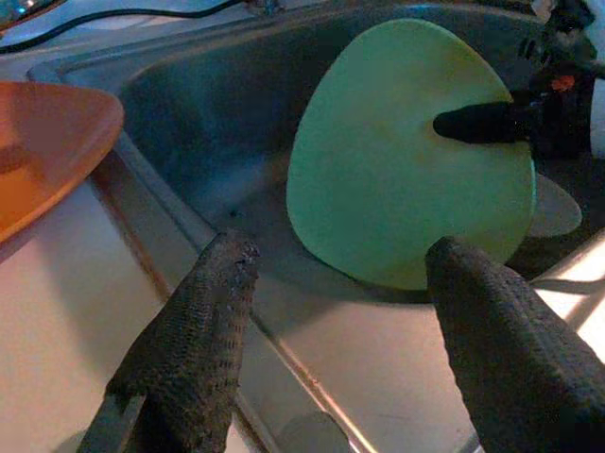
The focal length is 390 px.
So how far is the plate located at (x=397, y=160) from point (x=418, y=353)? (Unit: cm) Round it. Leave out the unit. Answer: 22
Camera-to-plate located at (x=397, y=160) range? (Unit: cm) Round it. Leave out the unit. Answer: 33
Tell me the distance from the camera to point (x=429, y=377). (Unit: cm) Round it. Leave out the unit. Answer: 13
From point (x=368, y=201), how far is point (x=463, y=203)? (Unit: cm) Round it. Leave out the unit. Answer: 9
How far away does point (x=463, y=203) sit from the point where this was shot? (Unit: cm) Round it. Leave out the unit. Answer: 30
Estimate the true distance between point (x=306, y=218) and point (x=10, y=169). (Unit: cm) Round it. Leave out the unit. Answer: 25
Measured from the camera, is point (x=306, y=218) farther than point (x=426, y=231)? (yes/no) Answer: yes
